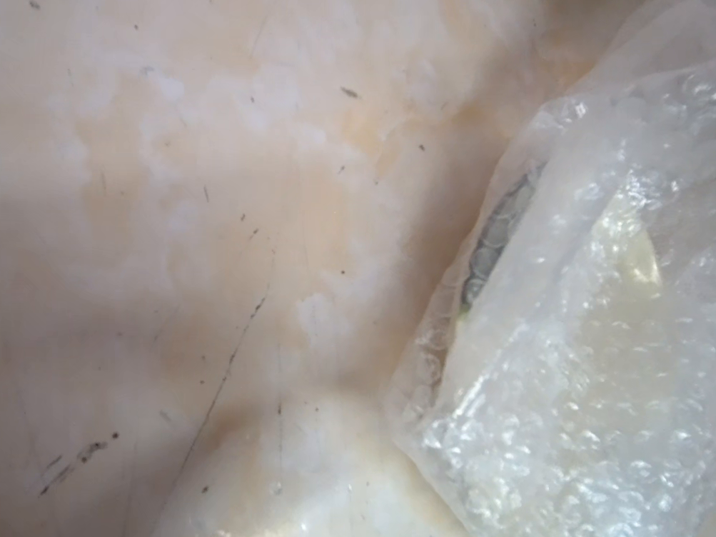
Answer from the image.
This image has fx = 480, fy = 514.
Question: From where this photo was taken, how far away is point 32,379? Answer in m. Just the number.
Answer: 0.091

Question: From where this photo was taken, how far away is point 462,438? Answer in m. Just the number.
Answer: 0.150

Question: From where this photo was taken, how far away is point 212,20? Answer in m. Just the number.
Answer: 0.131

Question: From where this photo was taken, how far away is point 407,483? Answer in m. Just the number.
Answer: 0.160

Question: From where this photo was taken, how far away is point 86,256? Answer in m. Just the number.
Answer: 0.101

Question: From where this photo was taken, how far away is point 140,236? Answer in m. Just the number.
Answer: 0.110

